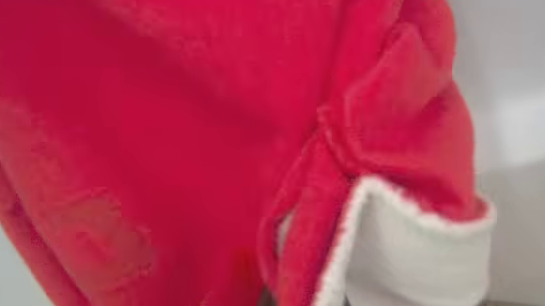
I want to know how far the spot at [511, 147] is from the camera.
around 127 mm
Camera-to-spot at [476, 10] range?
around 111 mm
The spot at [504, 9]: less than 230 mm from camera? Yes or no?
yes
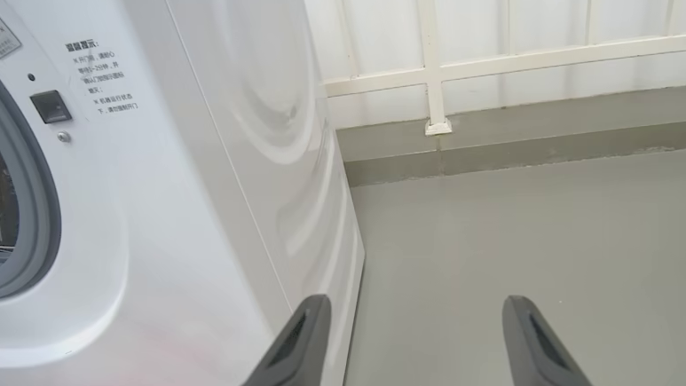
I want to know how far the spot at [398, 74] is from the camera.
around 1040 mm
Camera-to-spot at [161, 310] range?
around 393 mm
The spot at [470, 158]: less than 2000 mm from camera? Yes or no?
yes
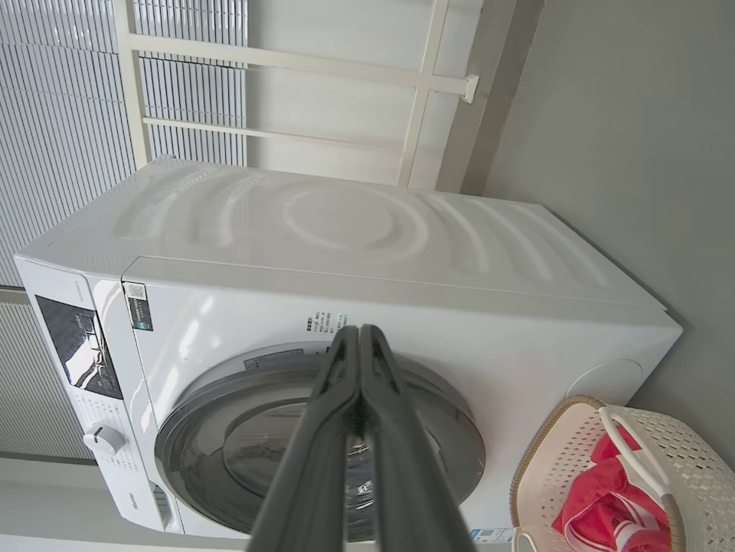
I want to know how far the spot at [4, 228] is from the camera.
around 1204 mm
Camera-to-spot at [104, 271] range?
around 387 mm
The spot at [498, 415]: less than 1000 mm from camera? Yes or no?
yes
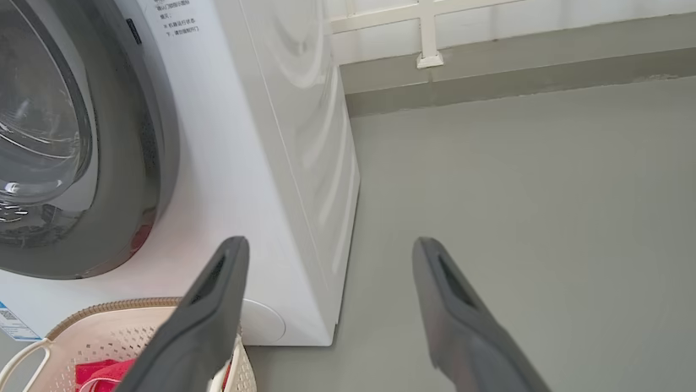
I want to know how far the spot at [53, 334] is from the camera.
around 495 mm
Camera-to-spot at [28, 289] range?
around 547 mm
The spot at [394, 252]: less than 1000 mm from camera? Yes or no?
yes
